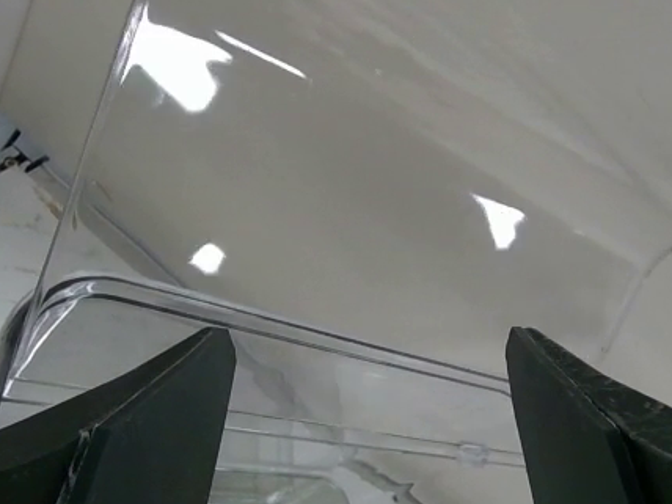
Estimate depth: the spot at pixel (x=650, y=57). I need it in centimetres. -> Around 35.8 centimetres.
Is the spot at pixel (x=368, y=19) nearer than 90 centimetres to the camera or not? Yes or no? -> yes
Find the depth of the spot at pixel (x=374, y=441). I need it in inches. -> Maybe 9.3 inches.
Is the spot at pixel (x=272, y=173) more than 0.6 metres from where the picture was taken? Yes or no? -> no
